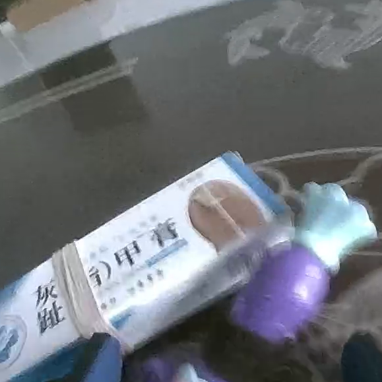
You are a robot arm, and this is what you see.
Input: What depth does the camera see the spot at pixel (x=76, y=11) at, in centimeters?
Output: 231.2 centimeters
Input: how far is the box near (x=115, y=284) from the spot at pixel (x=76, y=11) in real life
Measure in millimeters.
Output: 2558 millimeters
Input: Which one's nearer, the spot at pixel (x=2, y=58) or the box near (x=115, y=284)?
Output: The box near (x=115, y=284)
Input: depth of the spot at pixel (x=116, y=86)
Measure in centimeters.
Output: 31.2 centimeters
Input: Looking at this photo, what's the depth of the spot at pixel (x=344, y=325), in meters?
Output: 0.132 meters
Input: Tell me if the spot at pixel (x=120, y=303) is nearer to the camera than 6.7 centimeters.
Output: No
